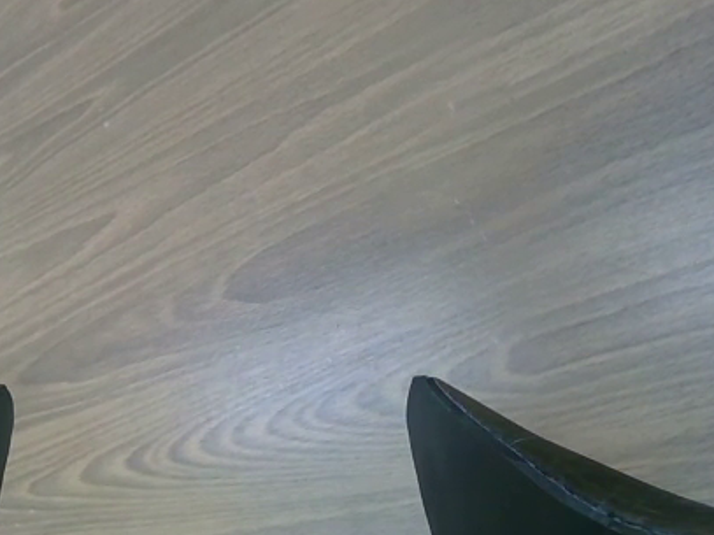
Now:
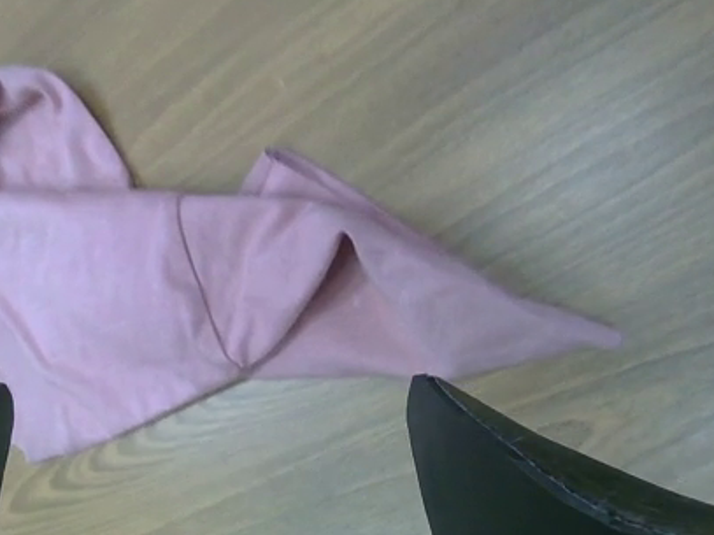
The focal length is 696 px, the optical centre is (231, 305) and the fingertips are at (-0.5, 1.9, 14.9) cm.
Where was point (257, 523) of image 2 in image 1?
out of view
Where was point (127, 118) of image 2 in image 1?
[279, 114]
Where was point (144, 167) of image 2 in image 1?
[288, 167]
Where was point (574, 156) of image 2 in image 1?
out of view
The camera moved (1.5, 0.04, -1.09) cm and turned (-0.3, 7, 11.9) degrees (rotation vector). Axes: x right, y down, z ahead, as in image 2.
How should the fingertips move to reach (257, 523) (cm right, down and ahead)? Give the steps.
In image 1: out of view, so can't triangulate
Depth ≈ 31.4 cm
Right of the camera = (x - centre x) * depth / focal length = (257 - 231) * 31.4 / 696 = 1.2 cm
Down from the camera = (y - centre y) * depth / focal length = (523 - 305) * 31.4 / 696 = 9.8 cm
Offset = (right, down, depth) - fingertips = (1.2, 9.8, 31.4) - (-0.5, 1.9, 14.9) = (1.7, 7.9, 16.5) cm
Would closing now pinch that exact spot? no
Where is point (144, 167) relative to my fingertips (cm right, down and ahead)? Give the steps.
In image 1: (288, 167)
Lens distortion: small
With the camera's turn undone = (288, 167) rotated by (0.3, -7, -11.9) degrees = (173, 163)
Parallax in x = 173 - 144 = 29 px
Pixels from centre = 173 - 231 = -58 px
Depth = (focal length * move right - pixels from centre * move ahead) / parallax = (696 * 1.5 - (-58) * (-1.09)) / 29 = (1044 - 63.22) / 29 = 980.78 / 29 = 33.8 cm
Right of the camera = (x - centre x) * depth / focal length = (144 - 231) * 33.8 / 696 = -4.2 cm
Down from the camera = (y - centre y) * depth / focal length = (167 - 305) * 33.8 / 696 = -6.7 cm
Offset = (right, down, depth) - fingertips = (-4.2, -6.7, 33.8) - (-0.5, 1.9, 14.9) = (-3.7, -8.6, 18.9) cm
Would closing now pinch that exact spot? no
